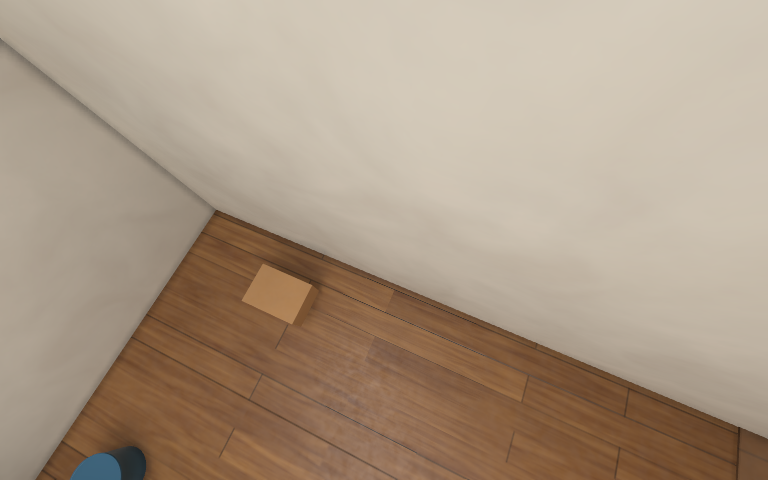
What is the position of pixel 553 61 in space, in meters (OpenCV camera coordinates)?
(0.174, -0.183, 0.317)

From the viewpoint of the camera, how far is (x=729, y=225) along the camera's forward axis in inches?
16.20

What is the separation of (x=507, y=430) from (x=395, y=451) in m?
0.523

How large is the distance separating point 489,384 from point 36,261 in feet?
6.300

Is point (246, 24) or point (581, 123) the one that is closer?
point (581, 123)

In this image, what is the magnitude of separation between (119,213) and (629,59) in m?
1.748

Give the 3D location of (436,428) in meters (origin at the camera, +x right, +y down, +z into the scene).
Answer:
(0.244, 0.876, 1.438)

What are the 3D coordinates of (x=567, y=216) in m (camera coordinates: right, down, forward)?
(0.318, -0.041, 0.536)

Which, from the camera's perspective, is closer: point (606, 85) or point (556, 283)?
point (606, 85)

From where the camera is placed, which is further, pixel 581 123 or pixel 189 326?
pixel 189 326

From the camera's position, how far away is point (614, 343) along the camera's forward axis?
1051 mm

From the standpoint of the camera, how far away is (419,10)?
327 mm

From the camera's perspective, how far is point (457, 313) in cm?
161.3

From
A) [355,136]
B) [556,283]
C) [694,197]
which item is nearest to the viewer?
[694,197]

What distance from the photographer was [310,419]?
1.474 metres

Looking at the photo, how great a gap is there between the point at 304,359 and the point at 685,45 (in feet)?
5.426

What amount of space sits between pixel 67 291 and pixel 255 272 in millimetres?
745

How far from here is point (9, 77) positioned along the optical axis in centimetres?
91.0

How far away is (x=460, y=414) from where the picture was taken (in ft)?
4.768

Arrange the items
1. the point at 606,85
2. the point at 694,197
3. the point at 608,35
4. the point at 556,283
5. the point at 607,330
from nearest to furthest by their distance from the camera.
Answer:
the point at 608,35 < the point at 606,85 < the point at 694,197 < the point at 556,283 < the point at 607,330

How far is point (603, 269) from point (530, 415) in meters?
1.117

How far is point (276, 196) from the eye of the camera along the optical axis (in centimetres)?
113.5

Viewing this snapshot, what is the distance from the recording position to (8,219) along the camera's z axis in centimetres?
102.2
